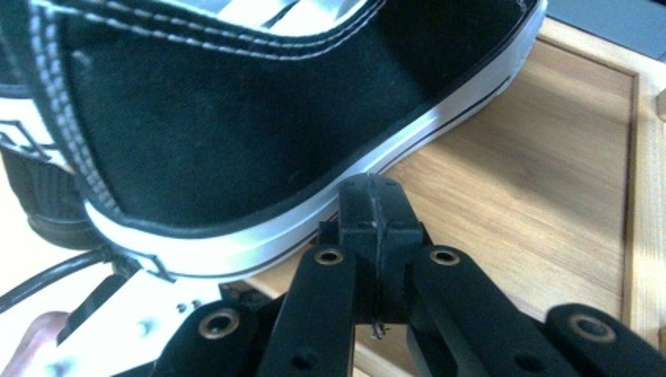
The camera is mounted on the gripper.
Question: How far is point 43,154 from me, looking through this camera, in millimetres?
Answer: 111 millimetres.

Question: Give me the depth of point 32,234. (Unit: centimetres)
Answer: 29.2 centimetres.

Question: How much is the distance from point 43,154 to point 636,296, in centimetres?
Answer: 21.0 centimetres.

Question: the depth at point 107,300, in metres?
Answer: 0.133 metres.

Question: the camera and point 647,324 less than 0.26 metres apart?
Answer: Yes.

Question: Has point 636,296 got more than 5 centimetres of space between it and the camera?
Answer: Yes.

